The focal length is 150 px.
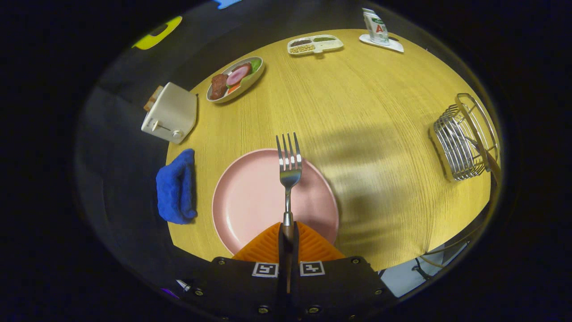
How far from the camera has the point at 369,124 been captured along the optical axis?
17.3 cm

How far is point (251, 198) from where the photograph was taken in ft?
0.665

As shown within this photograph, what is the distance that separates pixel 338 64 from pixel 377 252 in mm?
390

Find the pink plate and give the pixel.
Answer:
(250, 197)

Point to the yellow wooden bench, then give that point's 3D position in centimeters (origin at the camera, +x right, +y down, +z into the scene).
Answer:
(367,112), at (11.2, -9.1, 17.8)

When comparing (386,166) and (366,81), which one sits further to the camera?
(366,81)

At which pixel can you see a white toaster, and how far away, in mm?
[170, 112], 261 mm

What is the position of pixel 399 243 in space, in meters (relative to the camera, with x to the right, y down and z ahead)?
(0.134, 0.109, 0.116)

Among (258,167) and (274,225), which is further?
(258,167)

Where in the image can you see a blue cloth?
[176,188]

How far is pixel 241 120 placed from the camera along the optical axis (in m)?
0.269

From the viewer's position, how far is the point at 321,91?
0.220 metres

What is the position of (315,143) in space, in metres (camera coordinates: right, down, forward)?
(0.035, -0.037, 0.196)

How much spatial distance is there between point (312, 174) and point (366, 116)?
125 millimetres

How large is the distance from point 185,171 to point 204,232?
0.150 metres

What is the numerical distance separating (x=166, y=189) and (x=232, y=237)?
0.625 feet

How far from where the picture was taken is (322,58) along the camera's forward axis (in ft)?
0.824

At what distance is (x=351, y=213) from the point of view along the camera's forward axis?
0.503 feet

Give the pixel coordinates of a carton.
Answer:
(376, 27)

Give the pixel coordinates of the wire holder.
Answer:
(464, 138)

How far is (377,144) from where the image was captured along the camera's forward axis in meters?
0.162

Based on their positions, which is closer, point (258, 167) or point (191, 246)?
point (258, 167)

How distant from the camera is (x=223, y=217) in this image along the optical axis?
204 mm
